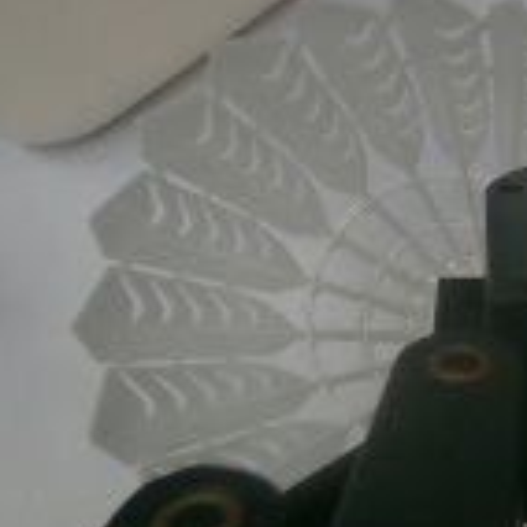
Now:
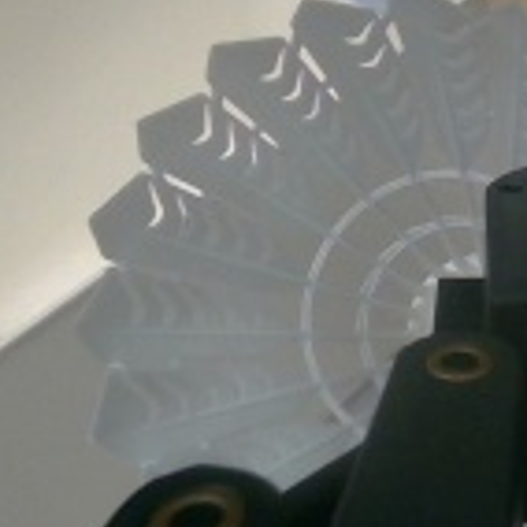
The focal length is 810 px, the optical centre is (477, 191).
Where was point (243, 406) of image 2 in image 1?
moved
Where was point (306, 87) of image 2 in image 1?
moved
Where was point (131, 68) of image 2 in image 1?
out of view
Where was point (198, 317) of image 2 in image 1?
moved
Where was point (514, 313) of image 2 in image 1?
on the gripper
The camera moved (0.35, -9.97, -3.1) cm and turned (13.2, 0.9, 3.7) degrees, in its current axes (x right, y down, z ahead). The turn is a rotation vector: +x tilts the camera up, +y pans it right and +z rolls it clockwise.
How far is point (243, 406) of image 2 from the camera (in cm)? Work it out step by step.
Match in image 1: it moved, so can't triangulate
Estimated depth ≈ 14.7 cm
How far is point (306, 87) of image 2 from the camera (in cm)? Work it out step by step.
Match in image 1: it moved, so can't triangulate
Estimated depth ≈ 16.0 cm
